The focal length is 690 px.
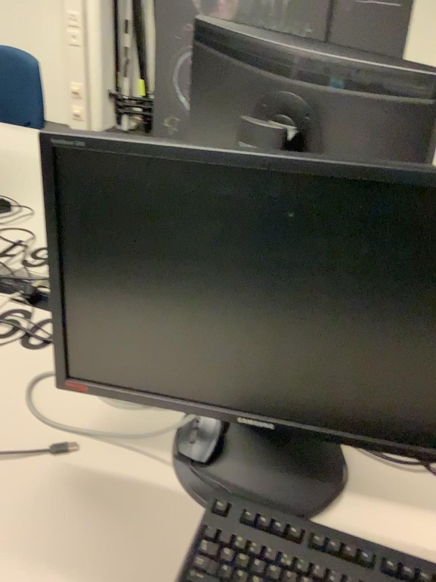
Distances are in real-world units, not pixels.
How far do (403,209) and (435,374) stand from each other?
0.21 meters

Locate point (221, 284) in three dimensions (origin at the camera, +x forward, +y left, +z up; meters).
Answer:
(0.82, 0.00, 0.01)

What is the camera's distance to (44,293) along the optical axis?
1.37 m

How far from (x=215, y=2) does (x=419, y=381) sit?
3.42 meters

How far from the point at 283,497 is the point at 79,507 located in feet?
0.88

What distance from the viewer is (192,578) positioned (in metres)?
0.81

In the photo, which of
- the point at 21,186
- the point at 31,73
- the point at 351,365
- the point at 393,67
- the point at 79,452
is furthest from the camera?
the point at 31,73

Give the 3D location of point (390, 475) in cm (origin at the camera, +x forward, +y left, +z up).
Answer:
(100, -24, -26)

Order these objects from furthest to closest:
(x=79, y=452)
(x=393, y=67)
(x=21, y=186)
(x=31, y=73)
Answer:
(x=31, y=73) → (x=21, y=186) → (x=393, y=67) → (x=79, y=452)

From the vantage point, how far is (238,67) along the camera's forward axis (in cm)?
135

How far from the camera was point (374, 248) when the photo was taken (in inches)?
29.8

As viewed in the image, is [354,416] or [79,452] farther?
[79,452]

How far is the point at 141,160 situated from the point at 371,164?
253 millimetres

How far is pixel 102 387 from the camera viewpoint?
3.50ft

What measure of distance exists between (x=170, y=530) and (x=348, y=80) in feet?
2.71

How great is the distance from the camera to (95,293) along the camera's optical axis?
867mm

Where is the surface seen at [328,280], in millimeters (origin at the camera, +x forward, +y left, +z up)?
(783, -125, 12)

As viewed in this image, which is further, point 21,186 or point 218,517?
point 21,186

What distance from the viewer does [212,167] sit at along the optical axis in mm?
753

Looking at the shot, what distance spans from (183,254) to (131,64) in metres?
3.73

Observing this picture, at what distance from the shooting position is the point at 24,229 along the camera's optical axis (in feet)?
5.11

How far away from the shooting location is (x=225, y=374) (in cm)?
88
